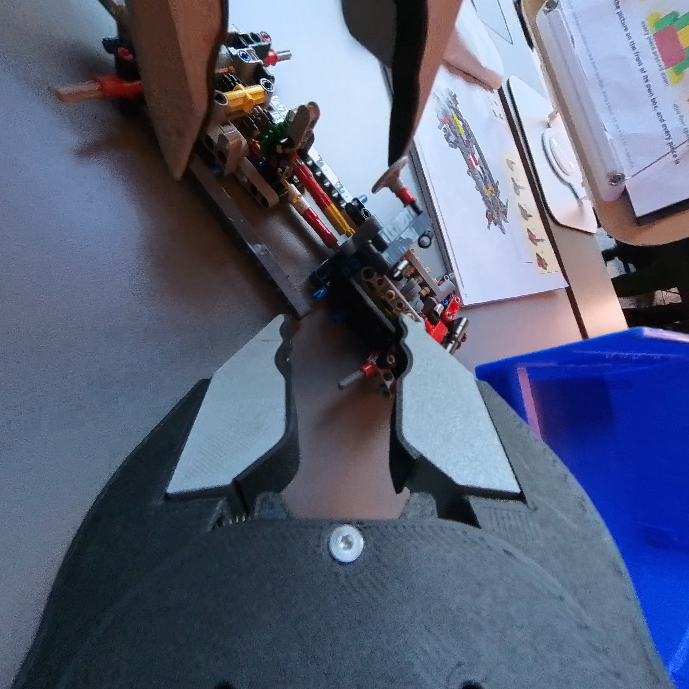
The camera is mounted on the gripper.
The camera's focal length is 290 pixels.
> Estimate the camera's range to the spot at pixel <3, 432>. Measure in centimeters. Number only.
9.4
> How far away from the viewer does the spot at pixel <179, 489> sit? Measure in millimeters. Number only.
62
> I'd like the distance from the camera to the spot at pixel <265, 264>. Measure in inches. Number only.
5.8
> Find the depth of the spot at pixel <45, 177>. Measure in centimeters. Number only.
11.4
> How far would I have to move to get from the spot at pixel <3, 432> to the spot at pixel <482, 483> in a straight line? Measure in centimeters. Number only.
14.5
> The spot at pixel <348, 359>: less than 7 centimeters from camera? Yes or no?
no
